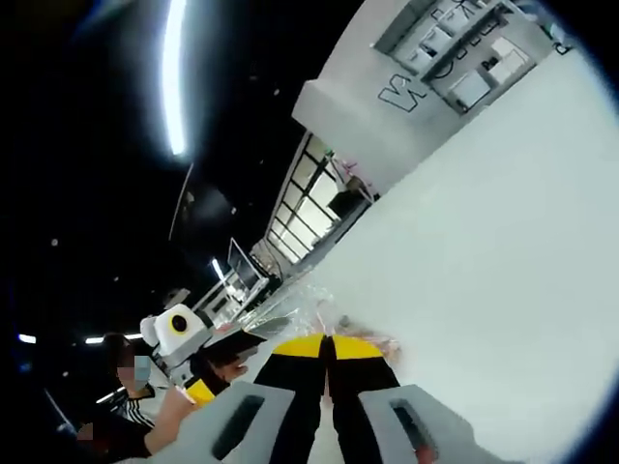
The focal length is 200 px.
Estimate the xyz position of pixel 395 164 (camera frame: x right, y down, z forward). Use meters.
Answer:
(0.972, -1.007, 2.460)

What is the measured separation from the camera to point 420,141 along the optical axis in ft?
7.132

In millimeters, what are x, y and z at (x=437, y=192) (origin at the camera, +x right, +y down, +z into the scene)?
(233, -96, 357)

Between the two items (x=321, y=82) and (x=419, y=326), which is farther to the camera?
(x=321, y=82)

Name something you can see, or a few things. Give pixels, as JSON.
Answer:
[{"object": "bag", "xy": [314, 307]}, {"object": "wide white table", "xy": [503, 222]}]

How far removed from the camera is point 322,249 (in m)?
2.721

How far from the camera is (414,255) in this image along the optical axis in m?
0.246

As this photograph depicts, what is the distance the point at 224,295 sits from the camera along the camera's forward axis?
5.563 m

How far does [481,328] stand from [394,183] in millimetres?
2803

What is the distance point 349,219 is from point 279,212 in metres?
3.229

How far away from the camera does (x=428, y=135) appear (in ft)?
6.836

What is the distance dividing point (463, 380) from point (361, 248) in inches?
19.12

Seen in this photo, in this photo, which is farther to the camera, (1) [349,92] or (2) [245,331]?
(1) [349,92]

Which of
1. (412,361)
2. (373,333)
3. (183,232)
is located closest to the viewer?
(412,361)

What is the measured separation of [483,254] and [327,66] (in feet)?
10.527

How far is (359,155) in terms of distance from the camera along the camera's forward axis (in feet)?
8.630

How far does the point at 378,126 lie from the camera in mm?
2296

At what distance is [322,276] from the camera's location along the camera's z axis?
2.155 feet
